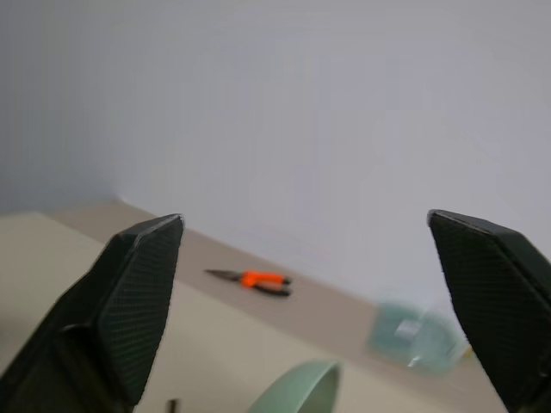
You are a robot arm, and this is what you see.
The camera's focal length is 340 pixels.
From this vantage point, how far off is the spot at pixel (507, 281) in centimeters?

6.6 centimetres

From this vantage point, how far off is the spot at pixel (133, 280) in centimeters?

6.7 centimetres

From this vantage point, how far off is the spot at pixel (103, 138) in centimeters?

84.8 centimetres

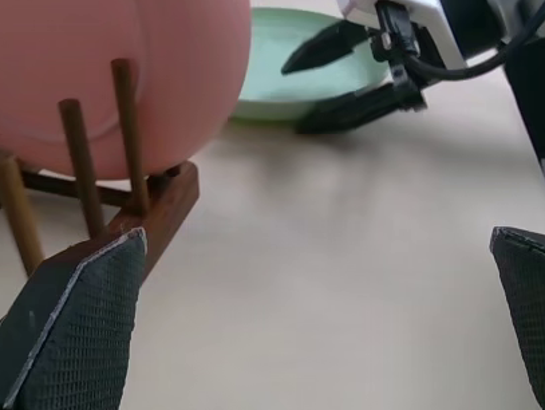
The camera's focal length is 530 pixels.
From this vantage point, how far off is the spot at pixel (512, 166) in centimeters?

35.9 centimetres

From this vantage point, how far off is the spot at pixel (26, 381) in centimeters?

5.8 centimetres

From this vantage point, how far off is the spot at pixel (476, 43) in centimeters?

32.3 centimetres

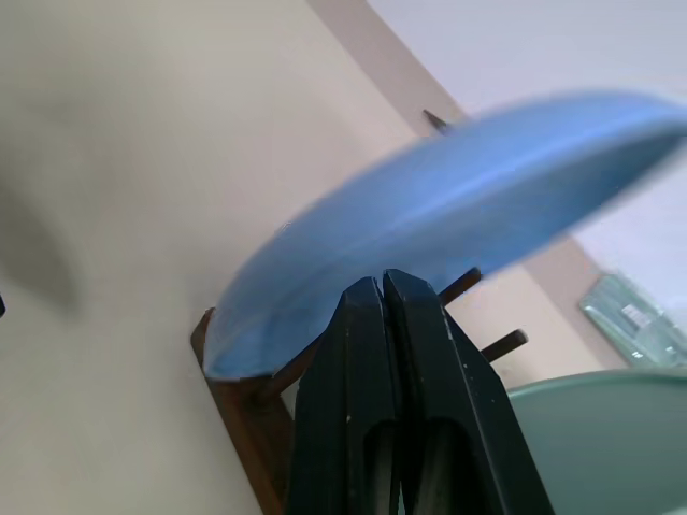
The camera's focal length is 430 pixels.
From this vantage point, how far off is the spot at pixel (366, 383) in centimeters?

6.2 centimetres

From this vantage point, how far off is the spot at pixel (352, 329) in centimeters?

7.1 centimetres

From this vantage point, how far off is the spot at pixel (430, 291) in centimeters?

7.7 centimetres

